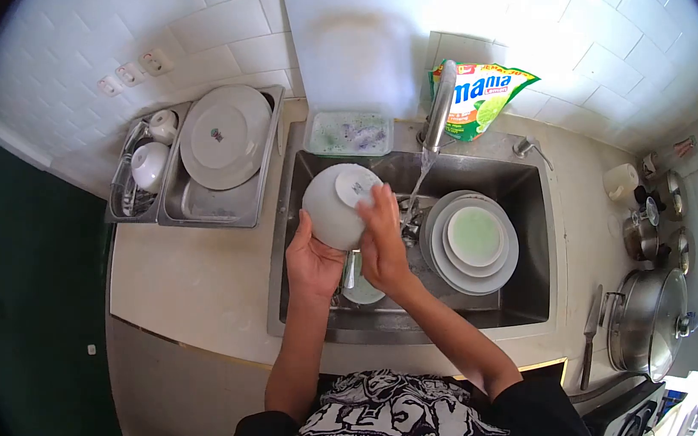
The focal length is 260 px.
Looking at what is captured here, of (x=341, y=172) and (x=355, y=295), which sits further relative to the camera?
(x=355, y=295)

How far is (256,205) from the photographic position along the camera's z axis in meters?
0.447

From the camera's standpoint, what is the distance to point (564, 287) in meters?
0.415

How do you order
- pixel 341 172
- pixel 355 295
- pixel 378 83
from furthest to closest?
pixel 355 295 → pixel 378 83 → pixel 341 172

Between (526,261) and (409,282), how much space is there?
1.286ft

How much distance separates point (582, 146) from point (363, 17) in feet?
2.180

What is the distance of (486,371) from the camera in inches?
11.27

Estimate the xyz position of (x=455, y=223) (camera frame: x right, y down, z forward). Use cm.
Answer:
(23.8, 1.1, 55.7)

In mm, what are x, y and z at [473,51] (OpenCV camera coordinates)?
(228, -314, 379)

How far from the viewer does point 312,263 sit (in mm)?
340

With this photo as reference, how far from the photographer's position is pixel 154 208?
475 mm

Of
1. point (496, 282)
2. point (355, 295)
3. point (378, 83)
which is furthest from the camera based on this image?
point (355, 295)

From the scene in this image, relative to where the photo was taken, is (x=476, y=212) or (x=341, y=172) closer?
(x=341, y=172)

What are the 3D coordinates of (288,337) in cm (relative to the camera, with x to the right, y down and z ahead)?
(-8.5, 16.5, 33.3)

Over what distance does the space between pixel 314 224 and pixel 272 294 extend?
0.211m

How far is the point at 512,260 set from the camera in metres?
0.536

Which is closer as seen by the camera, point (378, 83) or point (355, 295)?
point (378, 83)

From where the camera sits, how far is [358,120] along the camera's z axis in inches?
20.42

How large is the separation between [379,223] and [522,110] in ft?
1.690

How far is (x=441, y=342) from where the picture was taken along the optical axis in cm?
33.8

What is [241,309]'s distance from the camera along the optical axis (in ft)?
1.513

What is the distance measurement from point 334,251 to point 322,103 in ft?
1.048

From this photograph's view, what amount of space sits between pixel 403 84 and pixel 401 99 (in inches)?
1.55
